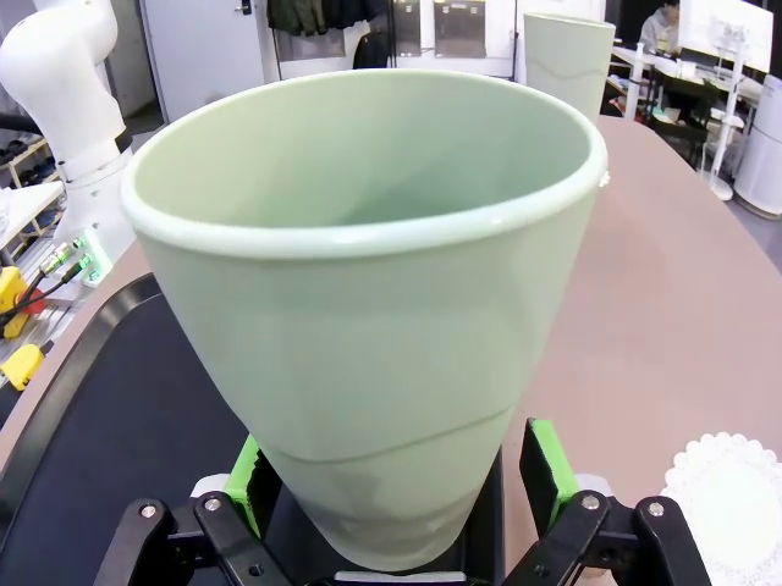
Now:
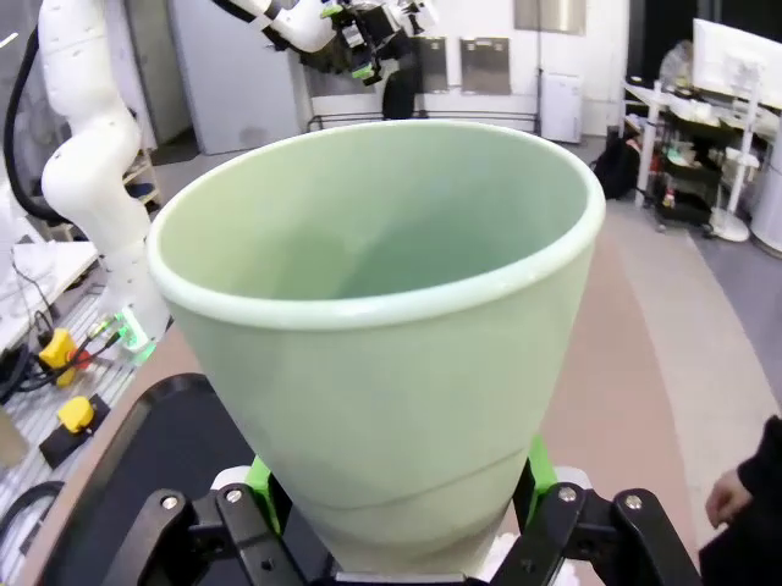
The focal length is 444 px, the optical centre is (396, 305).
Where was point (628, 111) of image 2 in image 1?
[610, 72]
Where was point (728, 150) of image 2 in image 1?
[713, 110]
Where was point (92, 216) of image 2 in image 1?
[54, 102]
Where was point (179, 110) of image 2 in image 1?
[141, 84]
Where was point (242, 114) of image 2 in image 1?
[207, 80]
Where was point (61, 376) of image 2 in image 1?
[9, 325]
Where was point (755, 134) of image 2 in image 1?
[739, 97]
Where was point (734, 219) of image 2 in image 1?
[718, 179]
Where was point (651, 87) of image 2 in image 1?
[634, 48]
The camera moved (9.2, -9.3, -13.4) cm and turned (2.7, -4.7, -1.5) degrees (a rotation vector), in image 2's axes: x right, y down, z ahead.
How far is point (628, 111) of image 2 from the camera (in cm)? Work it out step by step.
Same point in image 1: (610, 72)
Lens distortion: too large to triangulate
Depth ≈ 263.2 cm
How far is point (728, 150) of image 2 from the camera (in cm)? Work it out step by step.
Same point in image 1: (713, 110)
Lens distortion: too large to triangulate
Depth ≈ 192.5 cm
